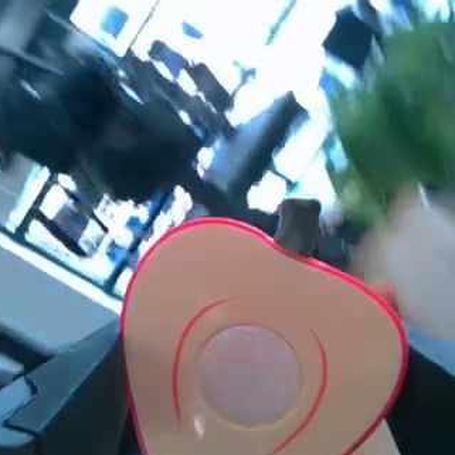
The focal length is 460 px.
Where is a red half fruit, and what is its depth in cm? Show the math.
Position in the image: (264, 360)
Edges: (124, 309), (370, 432)
Span in the image = sqrt((370 - 124)^2 + (432 - 309)^2) = 275 px
True span: about 5.4 cm
Depth = focal length * true span / span in the image = 460 * 5.4 / 275 = 9.0 cm
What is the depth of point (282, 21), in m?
2.768
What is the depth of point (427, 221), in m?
0.581
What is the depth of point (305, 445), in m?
0.089
